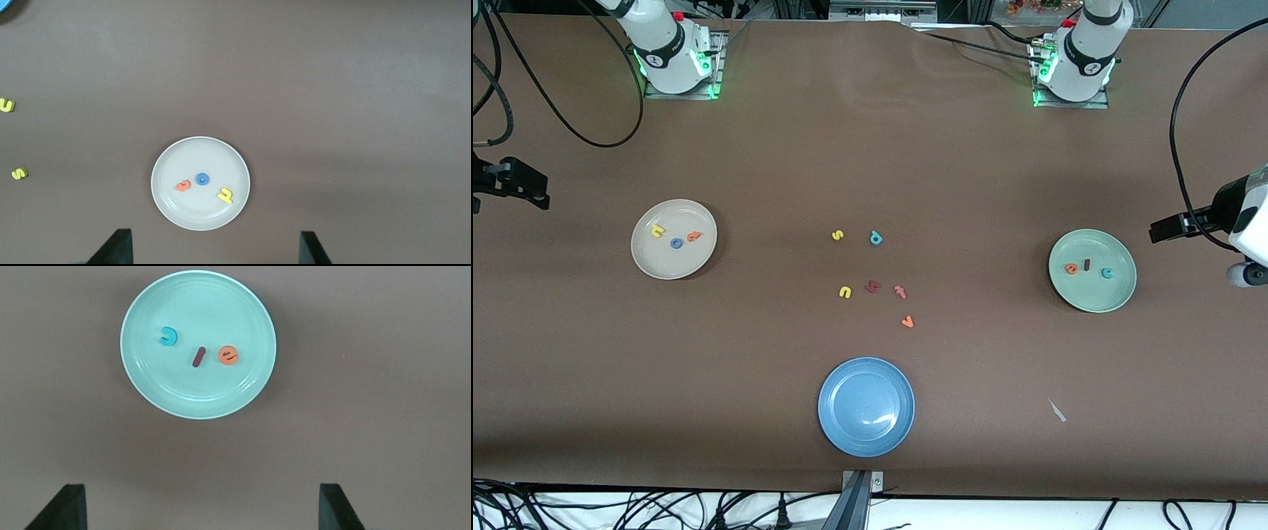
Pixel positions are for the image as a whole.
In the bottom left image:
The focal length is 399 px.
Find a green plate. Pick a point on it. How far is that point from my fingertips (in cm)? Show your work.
Where the fingertips would meet: pixel (203, 493), depth ≈ 16.4 cm
Green plate: pixel (198, 400), depth ≈ 53.7 cm
Forward = object depth - fingertip depth = 53.7 - 16.4 = 37.3 cm
Right of the fingertips ≈ -3.1 cm
Down from the fingertips ≈ 1.5 cm
Straight-line distance = √(forward² + right² + down²) = √(37.3² + (-3.1)² + 1.5²) = 37.5 cm
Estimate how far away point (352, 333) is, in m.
0.521
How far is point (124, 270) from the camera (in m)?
0.501
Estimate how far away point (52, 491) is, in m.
0.593
